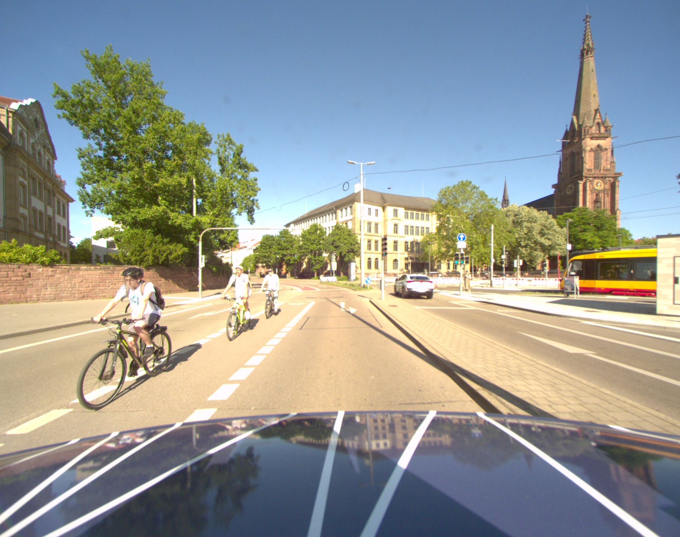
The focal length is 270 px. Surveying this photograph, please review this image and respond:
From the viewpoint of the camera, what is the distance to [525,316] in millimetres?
10650

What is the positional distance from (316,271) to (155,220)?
51.1 meters

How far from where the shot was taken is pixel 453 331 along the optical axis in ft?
23.1

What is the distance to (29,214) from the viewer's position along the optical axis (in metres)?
32.8

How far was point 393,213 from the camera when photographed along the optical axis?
230ft

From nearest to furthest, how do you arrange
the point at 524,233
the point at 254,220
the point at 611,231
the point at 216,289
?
the point at 254,220 → the point at 216,289 → the point at 524,233 → the point at 611,231

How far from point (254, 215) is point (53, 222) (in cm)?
3678

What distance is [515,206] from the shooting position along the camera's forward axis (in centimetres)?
5706

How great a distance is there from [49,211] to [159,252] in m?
33.9

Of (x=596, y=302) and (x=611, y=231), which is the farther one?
(x=611, y=231)

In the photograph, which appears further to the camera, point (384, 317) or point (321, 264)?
point (321, 264)

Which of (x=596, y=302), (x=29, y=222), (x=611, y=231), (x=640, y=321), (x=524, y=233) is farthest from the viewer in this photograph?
(x=611, y=231)

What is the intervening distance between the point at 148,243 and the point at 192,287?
6.55m

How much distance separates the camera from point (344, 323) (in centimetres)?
909

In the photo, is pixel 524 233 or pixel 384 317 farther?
pixel 524 233

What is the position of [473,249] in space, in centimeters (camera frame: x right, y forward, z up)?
(2589, 5225, 354)

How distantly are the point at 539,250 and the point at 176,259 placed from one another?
5947 centimetres

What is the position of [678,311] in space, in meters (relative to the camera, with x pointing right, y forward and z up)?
(11.64, 9.18, -1.48)

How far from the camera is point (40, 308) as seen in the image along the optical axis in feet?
45.4

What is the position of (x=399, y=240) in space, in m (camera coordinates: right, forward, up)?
(15.64, 70.73, 7.30)

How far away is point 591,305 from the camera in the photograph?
525 inches

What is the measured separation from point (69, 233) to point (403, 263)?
69.8 m

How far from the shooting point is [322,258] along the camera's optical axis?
68.9 m
